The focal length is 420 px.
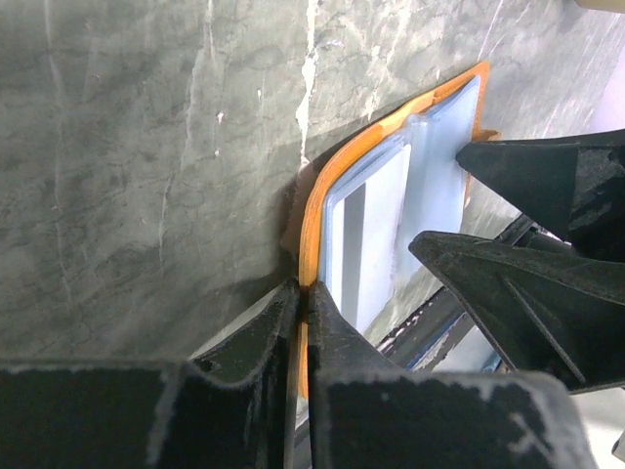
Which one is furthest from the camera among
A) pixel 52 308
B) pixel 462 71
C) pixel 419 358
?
pixel 419 358

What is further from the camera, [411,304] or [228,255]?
[411,304]

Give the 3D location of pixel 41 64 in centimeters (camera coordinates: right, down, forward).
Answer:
(-4.7, -3.0, 7.4)

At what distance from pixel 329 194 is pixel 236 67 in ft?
0.171

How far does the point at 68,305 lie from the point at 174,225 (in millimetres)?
30

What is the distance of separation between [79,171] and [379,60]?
0.343ft

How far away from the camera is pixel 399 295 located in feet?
0.856

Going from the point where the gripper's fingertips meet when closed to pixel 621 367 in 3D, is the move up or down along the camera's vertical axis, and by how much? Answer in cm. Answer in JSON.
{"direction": "down", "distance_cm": 2.8}

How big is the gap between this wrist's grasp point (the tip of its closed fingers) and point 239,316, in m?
0.025

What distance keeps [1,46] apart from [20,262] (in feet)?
0.131

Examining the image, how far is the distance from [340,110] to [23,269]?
0.329 feet

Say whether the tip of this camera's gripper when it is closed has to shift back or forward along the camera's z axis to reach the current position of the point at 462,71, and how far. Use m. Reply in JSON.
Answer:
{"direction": "forward", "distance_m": 0.050}

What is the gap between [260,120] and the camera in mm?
117

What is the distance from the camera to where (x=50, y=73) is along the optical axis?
7.6 centimetres

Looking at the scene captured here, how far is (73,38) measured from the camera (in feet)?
0.250

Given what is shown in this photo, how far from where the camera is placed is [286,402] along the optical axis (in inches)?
3.23

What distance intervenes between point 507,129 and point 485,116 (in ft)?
0.170

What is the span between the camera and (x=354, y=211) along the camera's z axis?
0.500 feet

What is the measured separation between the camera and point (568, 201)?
7.85 inches

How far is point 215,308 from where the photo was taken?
13.5cm

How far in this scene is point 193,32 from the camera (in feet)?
0.303

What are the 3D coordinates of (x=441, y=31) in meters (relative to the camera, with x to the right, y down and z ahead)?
(0.053, -0.082, 0.170)

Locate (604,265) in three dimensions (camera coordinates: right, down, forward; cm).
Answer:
(9.6, 1.0, 13.5)

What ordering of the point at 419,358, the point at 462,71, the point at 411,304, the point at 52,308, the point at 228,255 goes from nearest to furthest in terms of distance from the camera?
the point at 52,308 < the point at 228,255 < the point at 462,71 < the point at 411,304 < the point at 419,358

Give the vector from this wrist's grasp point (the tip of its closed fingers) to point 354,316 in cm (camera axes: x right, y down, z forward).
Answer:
(2.0, 1.7, 3.4)

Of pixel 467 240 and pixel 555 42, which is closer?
pixel 467 240
